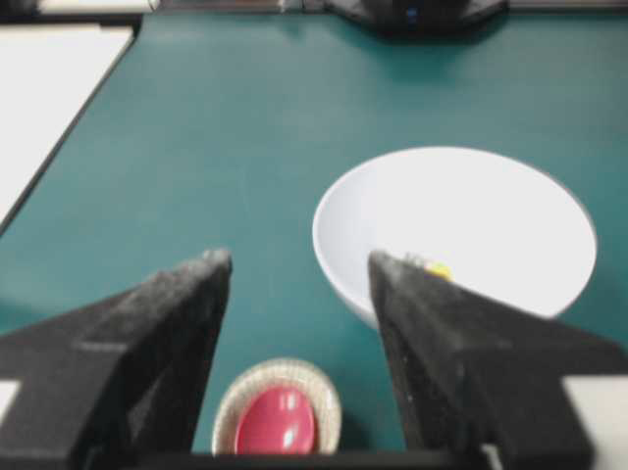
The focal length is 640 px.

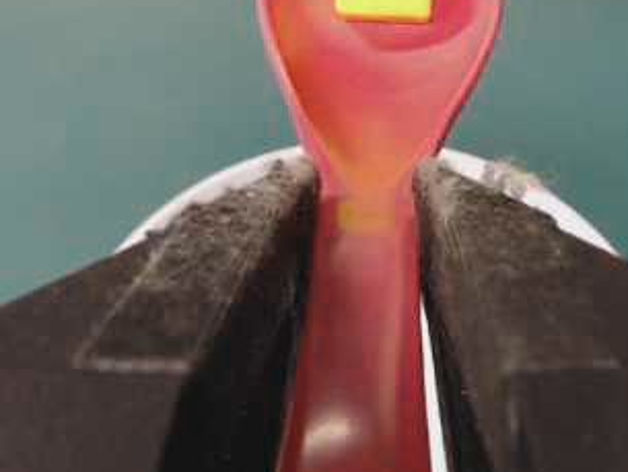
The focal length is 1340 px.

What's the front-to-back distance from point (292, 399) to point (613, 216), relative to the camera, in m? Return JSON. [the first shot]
{"answer_m": 0.125}
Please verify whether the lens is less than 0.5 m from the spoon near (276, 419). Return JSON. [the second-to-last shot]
{"answer": true}
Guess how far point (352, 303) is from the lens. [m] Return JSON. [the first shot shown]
{"answer_m": 0.318}
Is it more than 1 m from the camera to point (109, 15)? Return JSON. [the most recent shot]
{"answer": false}
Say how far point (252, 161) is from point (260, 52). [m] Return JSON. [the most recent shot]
{"answer_m": 0.059}
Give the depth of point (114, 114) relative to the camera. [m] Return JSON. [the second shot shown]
{"answer_m": 0.478}
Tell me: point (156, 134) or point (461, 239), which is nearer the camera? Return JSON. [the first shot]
{"answer": "point (461, 239)"}
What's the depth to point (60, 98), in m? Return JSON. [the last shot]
{"answer_m": 0.483}
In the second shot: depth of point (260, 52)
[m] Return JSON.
{"answer_m": 0.494}
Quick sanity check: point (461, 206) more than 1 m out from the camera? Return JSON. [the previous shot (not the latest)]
{"answer": false}
